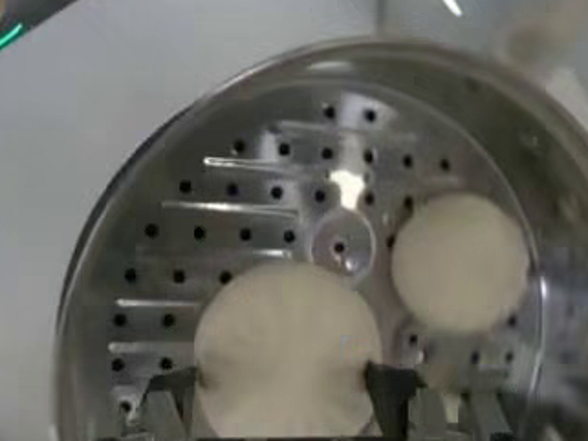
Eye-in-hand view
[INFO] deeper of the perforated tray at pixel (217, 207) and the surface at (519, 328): the surface at (519, 328)
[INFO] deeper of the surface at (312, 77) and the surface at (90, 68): the surface at (90, 68)
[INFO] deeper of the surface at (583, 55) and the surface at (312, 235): the surface at (583, 55)
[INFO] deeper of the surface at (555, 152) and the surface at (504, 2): the surface at (504, 2)
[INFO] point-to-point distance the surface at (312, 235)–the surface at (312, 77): 85 millimeters
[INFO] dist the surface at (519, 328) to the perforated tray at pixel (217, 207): 197 millimeters
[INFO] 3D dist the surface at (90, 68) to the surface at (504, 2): 358 millimeters
